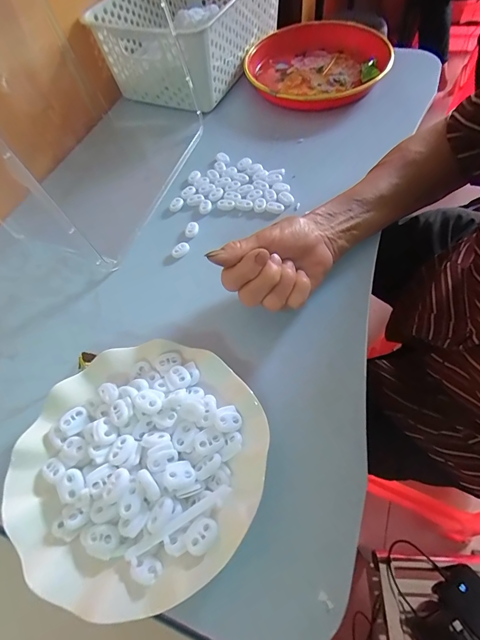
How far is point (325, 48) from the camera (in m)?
0.524
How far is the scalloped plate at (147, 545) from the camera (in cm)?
26.0
